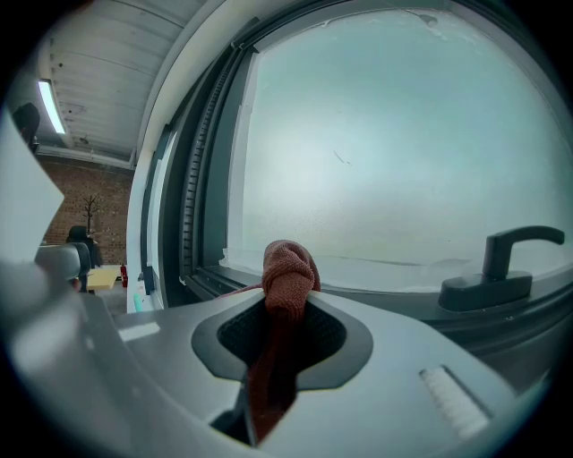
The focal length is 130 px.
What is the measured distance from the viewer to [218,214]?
0.249 m

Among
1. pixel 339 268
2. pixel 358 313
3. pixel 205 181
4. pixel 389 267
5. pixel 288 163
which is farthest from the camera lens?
pixel 205 181

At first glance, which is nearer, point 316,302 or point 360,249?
point 316,302

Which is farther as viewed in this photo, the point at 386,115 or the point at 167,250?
the point at 167,250

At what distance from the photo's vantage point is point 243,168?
252 millimetres

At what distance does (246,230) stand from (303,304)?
0.589ft

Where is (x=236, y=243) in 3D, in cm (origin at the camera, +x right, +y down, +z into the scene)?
(-9.6, 3.6, 24.6)

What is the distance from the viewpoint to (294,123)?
0.635 feet

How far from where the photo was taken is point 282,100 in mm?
212

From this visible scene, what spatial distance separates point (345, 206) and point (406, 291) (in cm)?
11.4

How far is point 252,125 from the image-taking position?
251mm

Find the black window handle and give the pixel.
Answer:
[501,267]

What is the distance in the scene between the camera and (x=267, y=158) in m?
0.219

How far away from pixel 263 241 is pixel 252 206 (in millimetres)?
67

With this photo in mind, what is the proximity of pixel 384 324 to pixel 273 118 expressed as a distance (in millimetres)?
317

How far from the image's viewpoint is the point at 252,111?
0.847ft

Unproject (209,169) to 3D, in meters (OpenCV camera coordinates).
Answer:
(-0.150, -0.107, 0.231)

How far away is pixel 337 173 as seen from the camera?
0.505 feet
